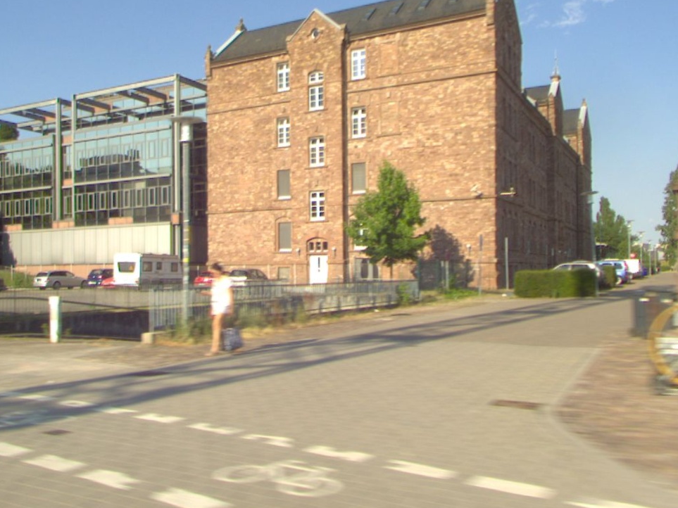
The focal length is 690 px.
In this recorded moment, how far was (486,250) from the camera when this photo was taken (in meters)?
45.1

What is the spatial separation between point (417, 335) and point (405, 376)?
6491mm

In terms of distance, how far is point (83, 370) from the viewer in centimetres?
1058

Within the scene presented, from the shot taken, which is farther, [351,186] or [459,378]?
[351,186]

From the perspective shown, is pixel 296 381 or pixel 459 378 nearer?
pixel 296 381

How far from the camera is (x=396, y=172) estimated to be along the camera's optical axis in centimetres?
4014

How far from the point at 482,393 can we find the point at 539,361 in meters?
3.29

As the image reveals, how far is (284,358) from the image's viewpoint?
1197 centimetres

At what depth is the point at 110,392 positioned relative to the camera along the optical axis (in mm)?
8495

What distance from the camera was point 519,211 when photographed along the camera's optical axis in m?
51.7

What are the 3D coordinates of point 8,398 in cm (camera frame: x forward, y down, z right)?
(806, 170, -405)

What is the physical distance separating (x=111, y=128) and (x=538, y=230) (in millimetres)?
38369

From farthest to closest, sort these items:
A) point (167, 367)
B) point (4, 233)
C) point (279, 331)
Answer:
1. point (4, 233)
2. point (279, 331)
3. point (167, 367)

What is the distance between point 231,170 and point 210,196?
272 centimetres

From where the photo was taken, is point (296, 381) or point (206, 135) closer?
point (296, 381)

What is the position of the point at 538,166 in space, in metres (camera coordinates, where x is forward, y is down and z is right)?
(63.26, -7.39, 17.38)

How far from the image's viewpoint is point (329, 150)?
4926cm

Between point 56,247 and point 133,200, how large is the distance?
9.98 metres

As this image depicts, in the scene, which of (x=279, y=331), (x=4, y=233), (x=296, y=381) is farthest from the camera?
(x=4, y=233)

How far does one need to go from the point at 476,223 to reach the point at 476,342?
3154 centimetres

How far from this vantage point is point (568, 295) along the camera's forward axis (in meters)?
33.9

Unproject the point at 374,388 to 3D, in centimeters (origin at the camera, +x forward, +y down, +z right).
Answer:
(892, 166, 44)

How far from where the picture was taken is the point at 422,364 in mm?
11122
